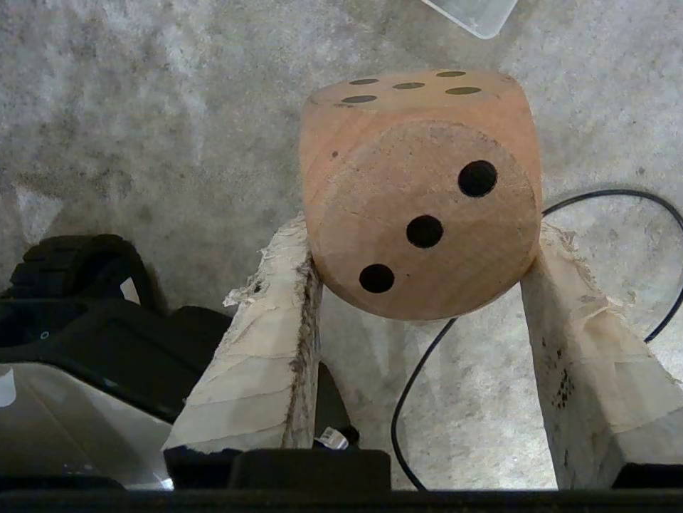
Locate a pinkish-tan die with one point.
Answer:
(422, 192)

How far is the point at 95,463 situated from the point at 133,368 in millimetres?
69

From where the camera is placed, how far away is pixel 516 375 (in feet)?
1.79

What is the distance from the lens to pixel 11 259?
0.57 metres

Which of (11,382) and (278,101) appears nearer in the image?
(11,382)

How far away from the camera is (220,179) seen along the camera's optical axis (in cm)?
49.1

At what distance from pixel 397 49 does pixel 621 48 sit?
0.662 ft

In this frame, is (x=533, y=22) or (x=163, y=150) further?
(x=163, y=150)

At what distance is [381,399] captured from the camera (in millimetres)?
583

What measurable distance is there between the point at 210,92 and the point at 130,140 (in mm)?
102

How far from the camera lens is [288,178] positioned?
1.577ft

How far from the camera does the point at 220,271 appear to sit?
53.7cm

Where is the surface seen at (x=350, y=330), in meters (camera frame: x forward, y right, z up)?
(0.547, 0.011, -0.088)

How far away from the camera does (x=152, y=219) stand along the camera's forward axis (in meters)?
0.52

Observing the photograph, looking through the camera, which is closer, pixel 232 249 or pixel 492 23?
pixel 492 23

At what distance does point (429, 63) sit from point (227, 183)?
0.774ft

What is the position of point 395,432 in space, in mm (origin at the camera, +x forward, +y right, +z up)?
(603, 71, -234)

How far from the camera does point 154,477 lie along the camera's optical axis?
1.060 ft
